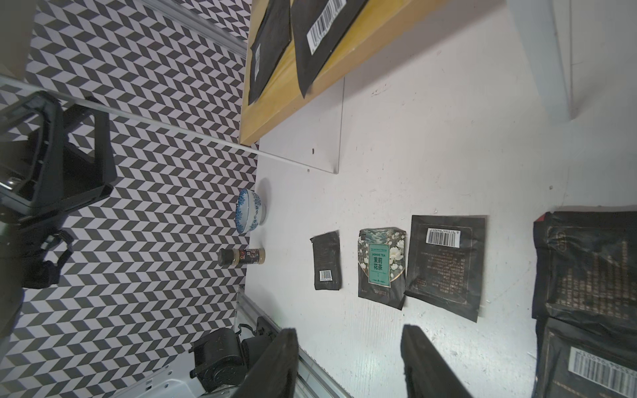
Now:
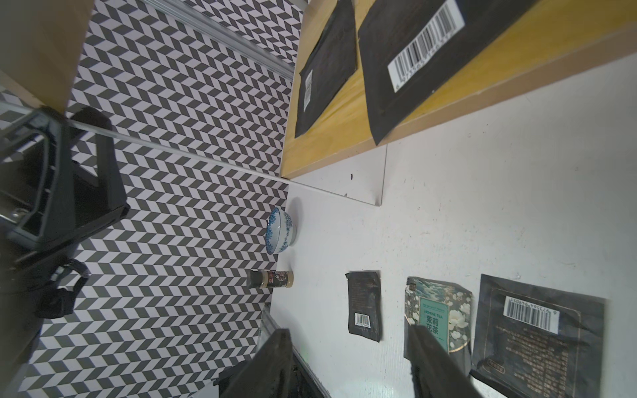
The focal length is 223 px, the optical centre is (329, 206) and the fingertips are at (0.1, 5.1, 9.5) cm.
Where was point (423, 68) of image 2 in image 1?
[326, 34]
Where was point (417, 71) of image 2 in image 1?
[323, 37]
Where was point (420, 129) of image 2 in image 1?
[330, 83]
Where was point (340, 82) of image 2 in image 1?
[280, 52]
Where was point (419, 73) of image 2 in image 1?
[324, 38]
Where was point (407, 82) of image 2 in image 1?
[318, 46]
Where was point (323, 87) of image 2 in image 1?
[268, 57]
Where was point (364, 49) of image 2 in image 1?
[294, 23]
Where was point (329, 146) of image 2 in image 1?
[274, 107]
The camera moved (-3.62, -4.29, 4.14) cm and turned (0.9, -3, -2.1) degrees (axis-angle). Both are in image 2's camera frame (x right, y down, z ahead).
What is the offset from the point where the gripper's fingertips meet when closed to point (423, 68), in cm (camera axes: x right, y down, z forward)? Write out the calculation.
Match in image 1: (326, 34)
Lens distortion: small
Corrected for the turn = (326, 34) rotated by (-0.9, 3, 2.1) degrees = (344, 40)
Parallax in x = 344 − 423 = -79 px
Pixels from centre = 344 − 329 = 15 px
Depth = (focal length × move right − pixels from centre × move ahead) ÷ parallax = (223 × (-3.62) − 15 × 4.14) ÷ (-79) = (-807.26 − 62.1) ÷ (-79) = -869.36 ÷ (-79) = 11.0 cm
Right of the camera ≈ 4.6 cm
Down from the camera ≈ -6.4 cm
From the fingertips = (right, down, depth) − fingertips = (4.6, -6.4, 11.0) − (0.1, 5.1, 9.5) = (4.5, -11.5, 1.5) cm
Would closing now pinch that exact spot? no
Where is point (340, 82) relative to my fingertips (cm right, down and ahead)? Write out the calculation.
Match in image 1: (280, 52)
Lens distortion: small
Corrected for the turn = (280, 52) rotated by (-0.9, 3, 2.1) degrees = (298, 57)
Parallax in x = 298 − 340 = -42 px
Pixels from centre = 298 − 329 = -31 px
Depth = (focal length × move right − pixels from centre × move ahead) ÷ parallax = (223 × (-3.62) − (-31) × 4.14) ÷ (-42) = (-807.26 − (-128.34)) ÷ (-42) = -678.92 ÷ (-42) = 16.2 cm
Right of the camera ≈ 0.8 cm
Down from the camera ≈ -8.5 cm
From the fingertips = (right, down, depth) − fingertips = (0.8, -8.5, 16.2) − (0.1, 5.1, 9.5) = (0.7, -13.6, 6.7) cm
Would closing now pinch that exact spot? no
